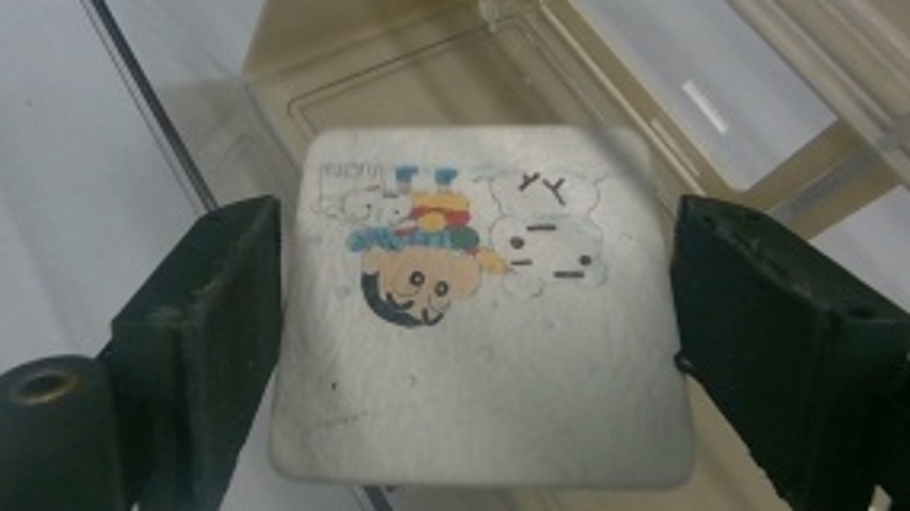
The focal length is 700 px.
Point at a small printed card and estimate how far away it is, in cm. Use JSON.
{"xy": [477, 372], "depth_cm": 8.3}
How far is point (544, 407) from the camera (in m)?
0.080
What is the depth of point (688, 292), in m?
0.086
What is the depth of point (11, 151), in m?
0.198
